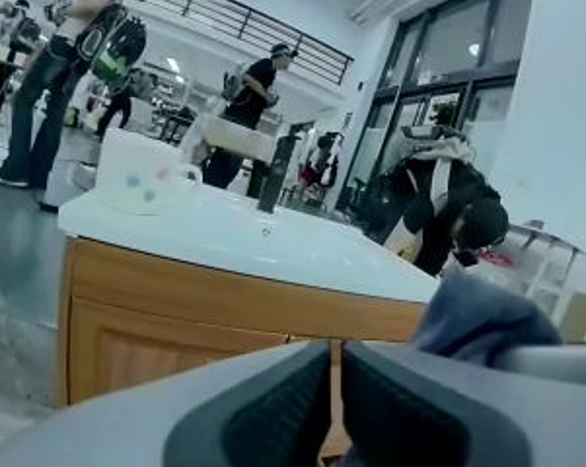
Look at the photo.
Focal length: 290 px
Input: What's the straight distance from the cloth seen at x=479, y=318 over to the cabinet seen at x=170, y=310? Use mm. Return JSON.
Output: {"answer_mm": 328}
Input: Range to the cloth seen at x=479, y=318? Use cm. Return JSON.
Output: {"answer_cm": 11.2}
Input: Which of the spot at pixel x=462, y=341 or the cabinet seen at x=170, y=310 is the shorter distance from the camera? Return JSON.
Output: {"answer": "spot at pixel x=462, y=341"}
